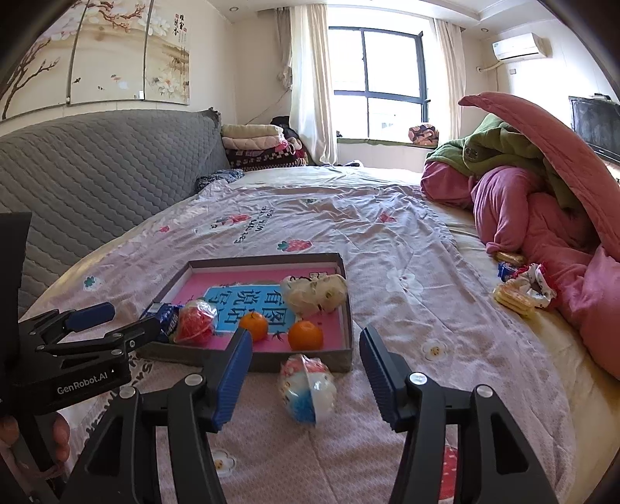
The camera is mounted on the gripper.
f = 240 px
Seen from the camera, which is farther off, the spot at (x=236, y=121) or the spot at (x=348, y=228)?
The spot at (x=236, y=121) lies farther out.
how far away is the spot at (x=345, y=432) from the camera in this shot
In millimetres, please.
179 mm.
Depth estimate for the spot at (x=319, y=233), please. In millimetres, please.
Around 579 mm.
